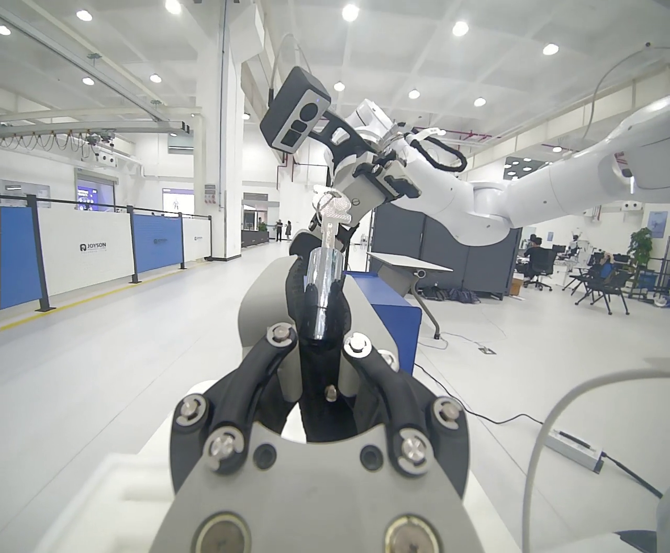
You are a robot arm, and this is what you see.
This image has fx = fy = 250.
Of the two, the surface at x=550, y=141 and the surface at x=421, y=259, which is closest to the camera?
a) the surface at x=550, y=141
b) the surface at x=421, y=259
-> b
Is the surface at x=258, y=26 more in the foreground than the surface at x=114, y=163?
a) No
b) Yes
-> b
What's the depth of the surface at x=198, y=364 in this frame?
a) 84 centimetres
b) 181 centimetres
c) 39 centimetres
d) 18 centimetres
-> b
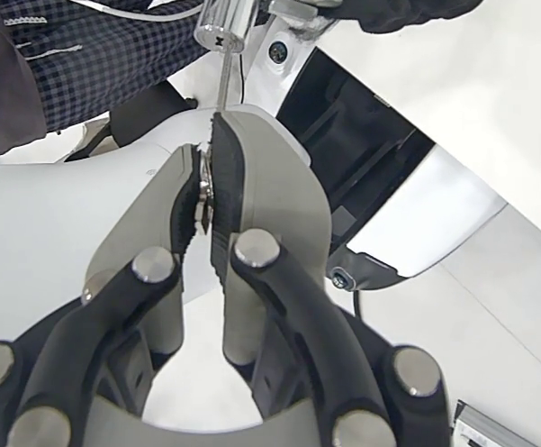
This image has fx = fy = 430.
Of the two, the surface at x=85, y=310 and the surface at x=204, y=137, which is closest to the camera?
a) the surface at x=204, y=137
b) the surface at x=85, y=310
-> b
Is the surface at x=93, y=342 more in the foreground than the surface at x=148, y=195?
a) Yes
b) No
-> a
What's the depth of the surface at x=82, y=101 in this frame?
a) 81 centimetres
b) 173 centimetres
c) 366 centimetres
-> a
